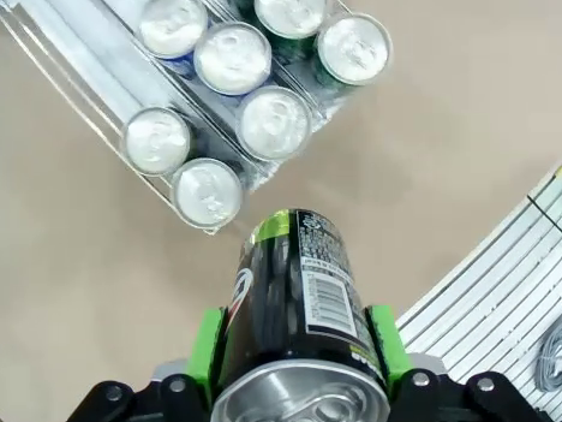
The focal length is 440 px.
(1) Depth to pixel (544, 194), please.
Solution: 581 millimetres.
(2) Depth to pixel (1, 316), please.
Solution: 457 millimetres.
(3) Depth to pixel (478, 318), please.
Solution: 606 millimetres.
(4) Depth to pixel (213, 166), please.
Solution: 309 millimetres.
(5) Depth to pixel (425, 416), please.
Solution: 89 millimetres.
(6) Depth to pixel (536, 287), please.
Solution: 603 millimetres.
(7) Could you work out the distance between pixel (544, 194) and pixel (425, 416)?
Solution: 622 millimetres.
